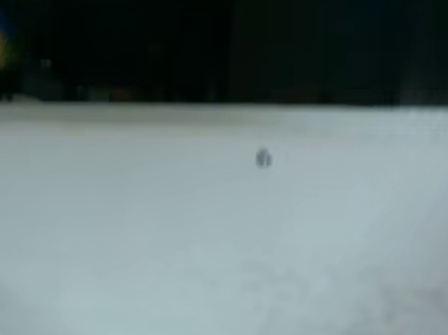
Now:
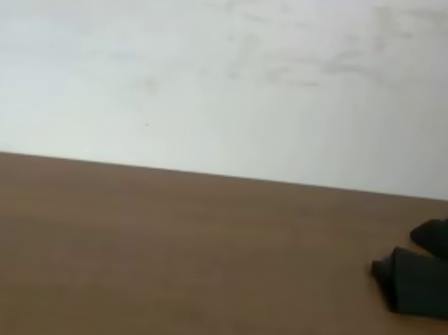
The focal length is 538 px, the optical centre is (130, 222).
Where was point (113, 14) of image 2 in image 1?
[159, 288]
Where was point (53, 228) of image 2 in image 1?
out of view
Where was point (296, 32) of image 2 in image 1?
[316, 305]
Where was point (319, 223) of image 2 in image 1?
out of view
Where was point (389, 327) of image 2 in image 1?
out of view
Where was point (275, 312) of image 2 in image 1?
out of view
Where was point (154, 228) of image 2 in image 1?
out of view
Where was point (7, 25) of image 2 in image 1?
[71, 295]
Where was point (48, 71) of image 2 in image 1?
[103, 333]
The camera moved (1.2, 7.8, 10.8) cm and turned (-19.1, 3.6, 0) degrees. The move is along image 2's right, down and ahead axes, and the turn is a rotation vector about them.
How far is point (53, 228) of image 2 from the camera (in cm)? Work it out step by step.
Same point in image 1: out of view, so can't triangulate
Depth ≈ 49.7 cm
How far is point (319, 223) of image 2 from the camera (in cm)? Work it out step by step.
Same point in image 1: out of view, so can't triangulate
Depth ≈ 53.3 cm
